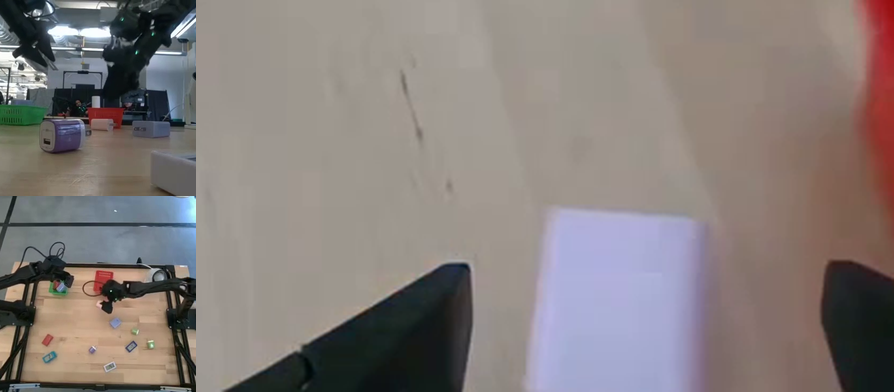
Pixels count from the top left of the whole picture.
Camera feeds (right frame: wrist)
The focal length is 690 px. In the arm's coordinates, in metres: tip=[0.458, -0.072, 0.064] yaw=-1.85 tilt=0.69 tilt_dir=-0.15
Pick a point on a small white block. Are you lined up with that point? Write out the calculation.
Small white block: pixel (620, 308)
Where the gripper would land if lowered straight down: (661, 325)
Gap right in the image ≈ -0.009 m
Gap up in the image ≈ 0.004 m
Image right, in the arm's axes = (cos(yaw), sin(yaw)) = (cos(-1.85), sin(-1.85)) = (-0.276, -0.961)
Image up, in the arm's axes = (-sin(yaw), cos(yaw)) = (0.961, -0.276)
Move = gap right × image right + gap up × image up = -0.009 × (-0.276, -0.961) + 0.004 × (0.961, -0.276) = (0.006, 0.008) m
Goal = tip + move = (0.458, -0.072) + (0.006, 0.008) = (0.464, -0.064) m
Distance to move = √(0.006² + 0.008²) = 0.010 m
Lined up (within 0.02 m)? 0.010 < 0.02, so yes
